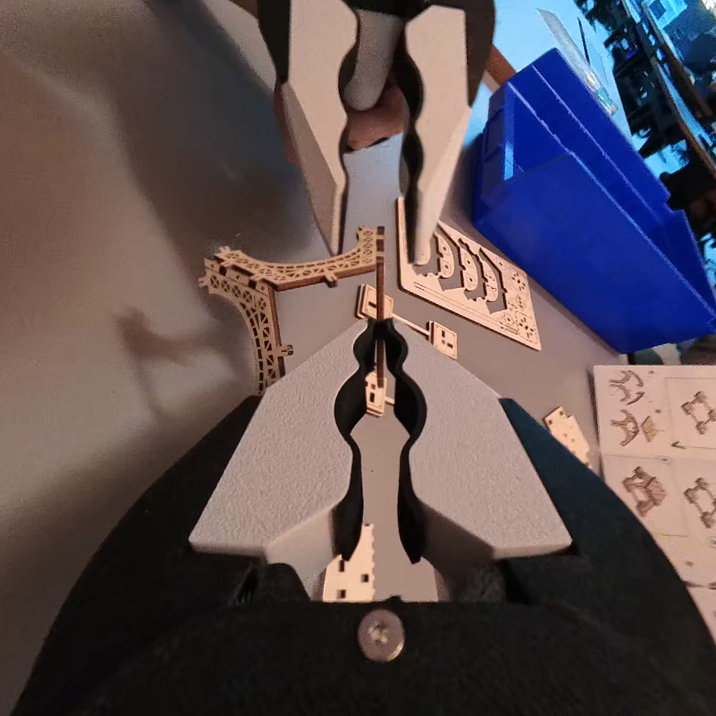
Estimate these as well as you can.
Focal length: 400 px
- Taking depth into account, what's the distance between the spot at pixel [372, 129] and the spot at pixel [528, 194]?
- 17.5 centimetres
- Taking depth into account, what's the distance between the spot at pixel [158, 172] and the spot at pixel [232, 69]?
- 11.2 centimetres
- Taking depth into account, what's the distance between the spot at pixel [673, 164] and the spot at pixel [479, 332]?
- 489.1 centimetres
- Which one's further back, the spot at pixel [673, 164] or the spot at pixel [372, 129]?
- the spot at pixel [673, 164]
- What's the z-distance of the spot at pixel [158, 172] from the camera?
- 20.7 centimetres
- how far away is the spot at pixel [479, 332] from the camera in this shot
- 31.5 centimetres
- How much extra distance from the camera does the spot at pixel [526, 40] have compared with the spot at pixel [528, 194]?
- 35.7 centimetres
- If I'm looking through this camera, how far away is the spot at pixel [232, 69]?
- 26.4 centimetres
